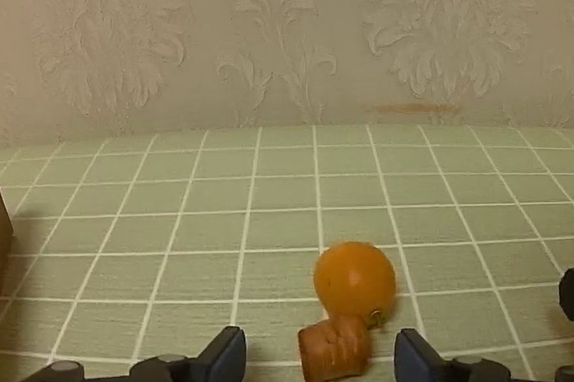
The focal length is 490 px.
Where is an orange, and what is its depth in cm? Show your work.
Position in the image: (354, 279)
Edges: (314, 270), (395, 292)
Size in pixels = √((395 − 314)² + (292 − 270)²) = 84 px
Real size ≈ 3.2 cm
Distance from the camera = focal length × real size ÷ size in pixels = 490 × 3.2 ÷ 84 = 18.7 cm
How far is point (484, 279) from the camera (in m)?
0.214
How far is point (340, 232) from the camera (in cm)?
24.5
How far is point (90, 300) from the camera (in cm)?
20.2
